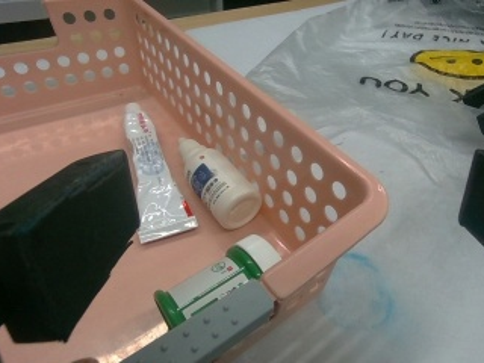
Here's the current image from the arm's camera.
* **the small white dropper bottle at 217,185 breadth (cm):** 2.9
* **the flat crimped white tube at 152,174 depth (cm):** 21.8
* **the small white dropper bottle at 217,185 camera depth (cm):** 19.7
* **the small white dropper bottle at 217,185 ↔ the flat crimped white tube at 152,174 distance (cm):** 5.3
